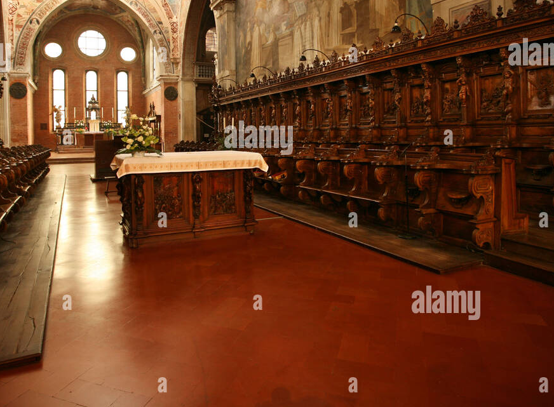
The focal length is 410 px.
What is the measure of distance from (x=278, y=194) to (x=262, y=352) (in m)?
6.19

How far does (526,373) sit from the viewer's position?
91.0 inches

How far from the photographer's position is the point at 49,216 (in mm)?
6637

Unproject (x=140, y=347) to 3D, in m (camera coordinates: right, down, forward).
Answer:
(-0.84, 0.88, 2.56)

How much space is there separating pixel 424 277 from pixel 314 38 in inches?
307

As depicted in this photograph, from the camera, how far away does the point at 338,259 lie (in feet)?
14.3

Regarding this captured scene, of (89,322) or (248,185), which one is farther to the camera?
(248,185)

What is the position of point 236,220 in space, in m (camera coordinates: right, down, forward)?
(-0.56, 0.22, 5.62)

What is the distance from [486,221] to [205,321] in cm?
306

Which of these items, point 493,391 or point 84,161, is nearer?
point 493,391

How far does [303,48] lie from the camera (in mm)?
10486

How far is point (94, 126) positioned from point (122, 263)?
21.6 meters

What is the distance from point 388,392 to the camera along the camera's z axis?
2132 mm

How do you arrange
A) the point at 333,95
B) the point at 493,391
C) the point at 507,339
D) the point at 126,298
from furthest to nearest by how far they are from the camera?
the point at 333,95
the point at 126,298
the point at 507,339
the point at 493,391

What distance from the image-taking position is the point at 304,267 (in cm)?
412

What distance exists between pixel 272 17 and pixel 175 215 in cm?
882

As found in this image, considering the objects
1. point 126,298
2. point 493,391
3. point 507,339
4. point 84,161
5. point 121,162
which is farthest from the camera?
point 84,161

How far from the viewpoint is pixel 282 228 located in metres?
5.84

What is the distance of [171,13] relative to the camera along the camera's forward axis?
20.4 metres

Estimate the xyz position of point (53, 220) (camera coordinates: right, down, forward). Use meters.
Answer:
(-3.52, 0.26, 6.31)

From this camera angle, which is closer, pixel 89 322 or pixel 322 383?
pixel 322 383

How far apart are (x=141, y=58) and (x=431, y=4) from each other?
84.7ft

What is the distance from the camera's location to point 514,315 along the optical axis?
9.93 ft
